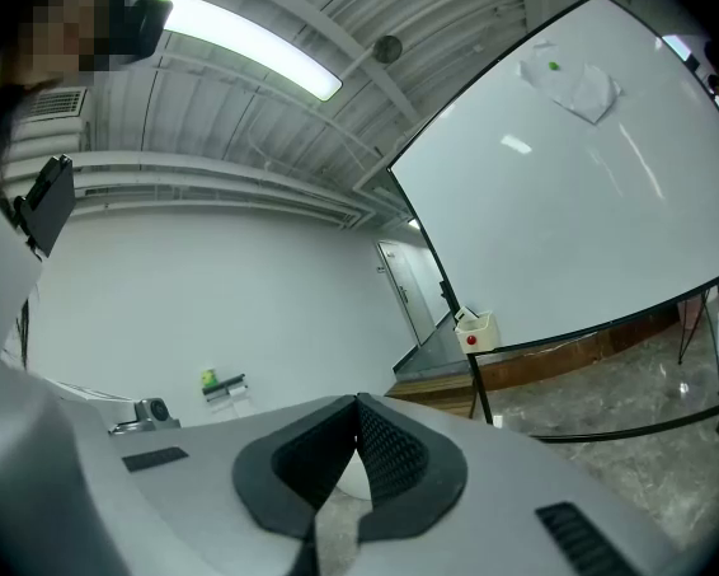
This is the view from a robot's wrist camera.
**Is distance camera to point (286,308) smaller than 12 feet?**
yes

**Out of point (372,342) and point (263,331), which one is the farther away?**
Point (372,342) is the farther one.

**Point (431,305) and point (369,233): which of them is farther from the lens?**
Point (431,305) is deeper.

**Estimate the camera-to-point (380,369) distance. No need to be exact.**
Depth: 7 feet.

